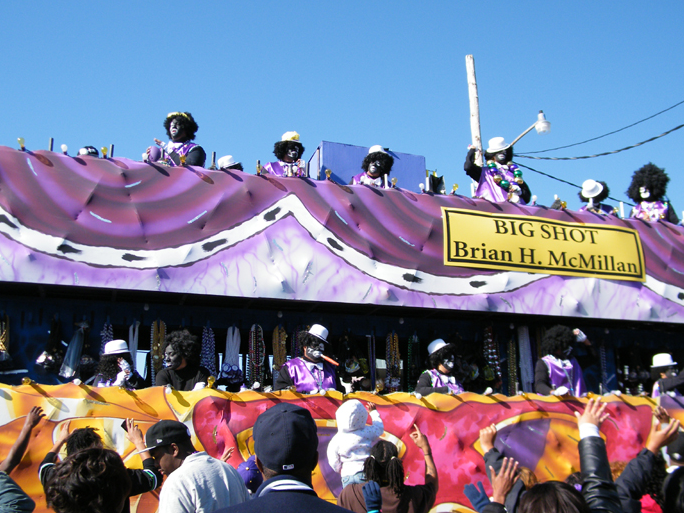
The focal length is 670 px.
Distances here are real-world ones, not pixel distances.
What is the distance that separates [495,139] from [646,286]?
3215 mm

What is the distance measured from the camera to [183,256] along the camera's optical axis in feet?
24.8

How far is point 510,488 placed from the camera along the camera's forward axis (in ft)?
10.3

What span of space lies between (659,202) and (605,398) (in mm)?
6282

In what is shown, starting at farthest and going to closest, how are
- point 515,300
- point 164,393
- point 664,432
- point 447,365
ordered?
point 515,300, point 447,365, point 164,393, point 664,432

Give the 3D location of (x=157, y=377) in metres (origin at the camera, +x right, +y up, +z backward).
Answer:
(-1.74, -1.14, -6.25)

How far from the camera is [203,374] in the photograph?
246 inches

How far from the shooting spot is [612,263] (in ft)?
31.5

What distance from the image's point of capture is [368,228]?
843 centimetres

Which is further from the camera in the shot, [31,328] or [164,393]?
[31,328]

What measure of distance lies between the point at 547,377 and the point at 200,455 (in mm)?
5379

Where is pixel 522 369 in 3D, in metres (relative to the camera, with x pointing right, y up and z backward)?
(2.55, -1.59, -9.37)

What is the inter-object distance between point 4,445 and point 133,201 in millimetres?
3354

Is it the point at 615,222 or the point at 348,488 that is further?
the point at 615,222

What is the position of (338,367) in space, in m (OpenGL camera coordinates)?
(-0.05, -1.45, -8.66)

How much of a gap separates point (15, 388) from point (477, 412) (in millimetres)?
3985

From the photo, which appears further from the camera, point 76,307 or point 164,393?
point 76,307

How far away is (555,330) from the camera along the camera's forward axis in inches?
321

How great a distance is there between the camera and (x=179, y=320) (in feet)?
27.3

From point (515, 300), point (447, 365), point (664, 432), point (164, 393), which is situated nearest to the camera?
point (664, 432)

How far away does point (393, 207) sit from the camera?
8.70 metres

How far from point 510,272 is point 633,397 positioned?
2.51 metres

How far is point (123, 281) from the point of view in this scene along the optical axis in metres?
7.28
